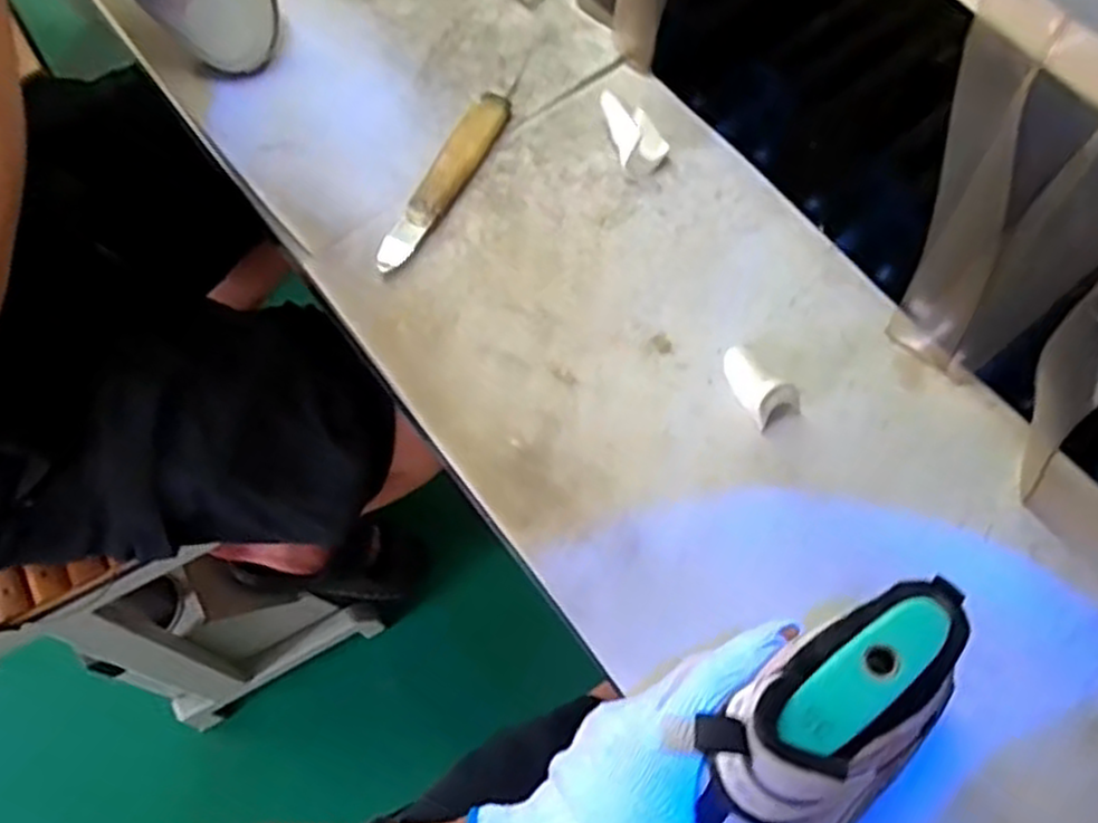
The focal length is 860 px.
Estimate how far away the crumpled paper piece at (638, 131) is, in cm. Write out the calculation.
Edges: (603, 91), (653, 172)
Physical span ≈ 6.8 cm
Span in pixels = √((653 - 603)² + (172 - 91)²) = 95 px
Distance = focal length · physical span / span in pixels = 860 · 6.8 / 95 = 61.6 cm
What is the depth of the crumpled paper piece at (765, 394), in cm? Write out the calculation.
Edges: (730, 347), (784, 416)
Physical span ≈ 5.4 cm
Span in pixels = √((784 - 730)² + (416 - 347)²) = 88 px
Distance = focal length · physical span / span in pixels = 860 · 5.4 / 88 = 52.8 cm
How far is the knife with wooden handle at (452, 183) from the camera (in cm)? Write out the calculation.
Edges: (502, 95), (382, 274)
Physical span ≈ 15.5 cm
Span in pixels = √((502 - 382)² + (274 - 95)²) = 216 px
Distance = focal length · physical span / span in pixels = 860 · 15.5 / 216 = 61.7 cm
